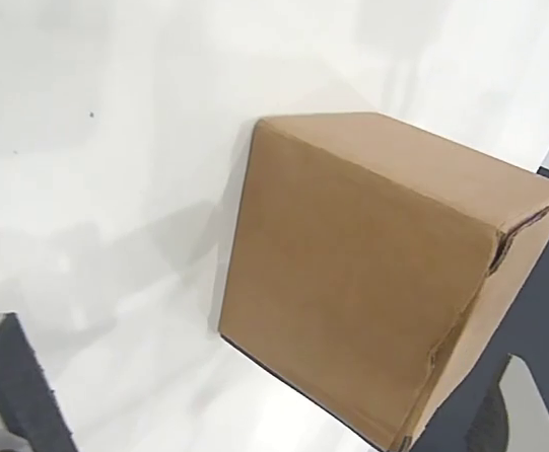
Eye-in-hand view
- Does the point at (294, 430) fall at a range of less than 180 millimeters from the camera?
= nope
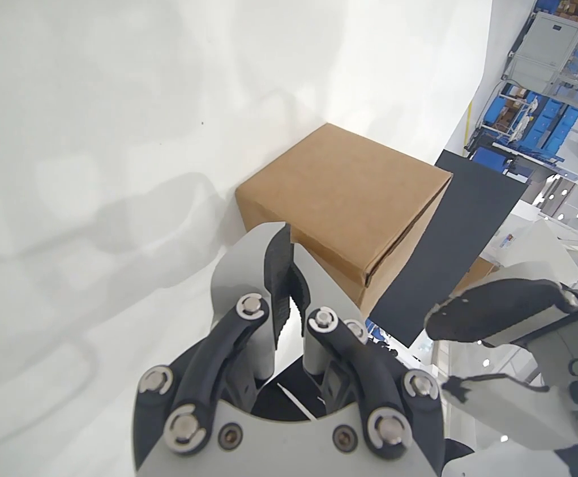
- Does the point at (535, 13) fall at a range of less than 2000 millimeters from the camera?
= nope
